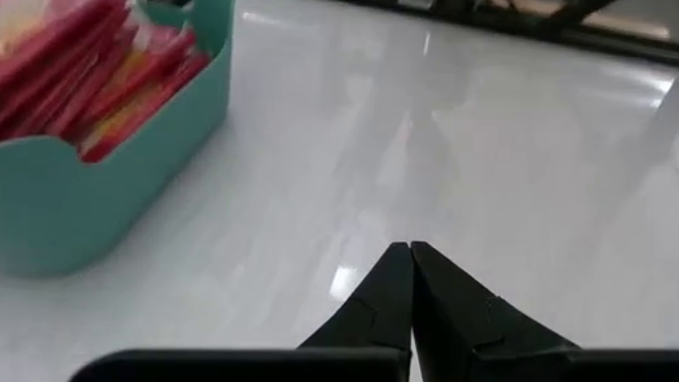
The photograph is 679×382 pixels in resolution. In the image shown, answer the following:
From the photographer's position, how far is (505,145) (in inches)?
16.60

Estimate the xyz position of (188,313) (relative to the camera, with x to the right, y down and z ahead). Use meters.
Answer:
(-0.096, 0.078, 0.281)

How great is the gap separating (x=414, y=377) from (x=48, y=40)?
0.295m

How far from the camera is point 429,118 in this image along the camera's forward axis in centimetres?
44.7

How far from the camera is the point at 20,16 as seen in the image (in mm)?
276

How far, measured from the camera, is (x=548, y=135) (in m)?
0.436

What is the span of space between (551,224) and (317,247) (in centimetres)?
19.5

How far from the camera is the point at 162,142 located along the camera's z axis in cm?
32.5

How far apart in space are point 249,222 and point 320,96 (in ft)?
0.614

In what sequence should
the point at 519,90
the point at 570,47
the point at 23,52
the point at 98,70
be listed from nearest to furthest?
1. the point at 23,52
2. the point at 98,70
3. the point at 519,90
4. the point at 570,47

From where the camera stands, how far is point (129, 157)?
290 mm

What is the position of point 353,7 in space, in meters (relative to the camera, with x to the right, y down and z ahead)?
(0.022, -0.273, 0.638)

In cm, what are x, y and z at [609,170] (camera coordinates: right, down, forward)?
(26.5, -2.0, 40.2)

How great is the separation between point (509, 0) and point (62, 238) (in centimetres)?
66.3

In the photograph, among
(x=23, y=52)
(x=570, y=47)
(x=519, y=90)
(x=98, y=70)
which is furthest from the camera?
(x=570, y=47)

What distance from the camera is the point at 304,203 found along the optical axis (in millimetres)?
354

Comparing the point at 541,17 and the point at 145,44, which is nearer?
the point at 145,44

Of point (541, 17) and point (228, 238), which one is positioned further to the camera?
point (541, 17)

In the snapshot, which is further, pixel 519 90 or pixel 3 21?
pixel 519 90

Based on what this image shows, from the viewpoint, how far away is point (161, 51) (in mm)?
330

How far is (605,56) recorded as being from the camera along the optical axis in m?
0.579

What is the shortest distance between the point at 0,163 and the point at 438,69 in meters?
0.440
